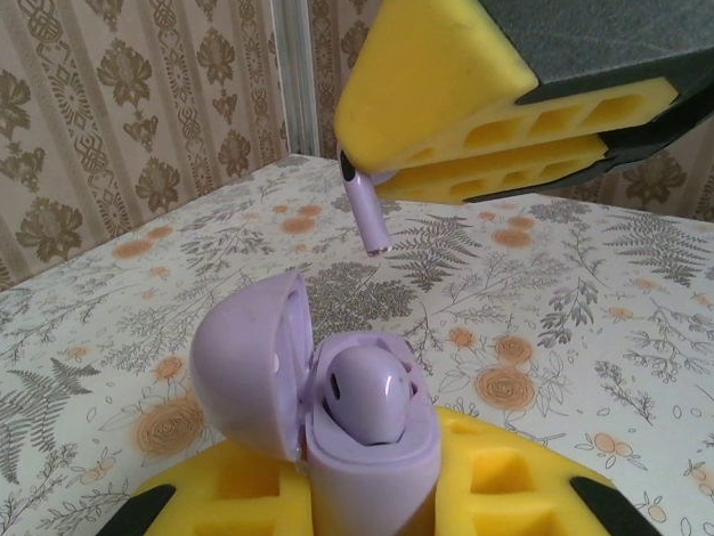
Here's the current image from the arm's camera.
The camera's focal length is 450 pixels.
How far off is the open case at (376, 474) from whoever took this picture? Answer: 2.3 in
How far off is the worktop at (587, 315) from whoever took this picture? Answer: 14.1 in
How far off is pixel (197, 11) from whoever took this picture? Answer: 22.6 in
